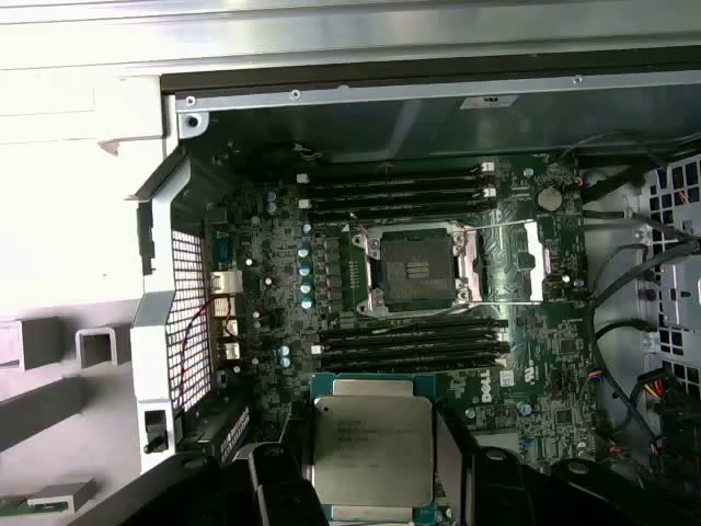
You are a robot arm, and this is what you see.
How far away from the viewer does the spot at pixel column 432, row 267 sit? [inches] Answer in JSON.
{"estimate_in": 13.9}
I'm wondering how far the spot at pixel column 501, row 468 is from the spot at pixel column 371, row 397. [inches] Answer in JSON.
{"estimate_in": 2.4}
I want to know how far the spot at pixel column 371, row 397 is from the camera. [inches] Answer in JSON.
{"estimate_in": 6.1}
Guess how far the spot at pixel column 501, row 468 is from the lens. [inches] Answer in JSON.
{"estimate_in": 4.0}
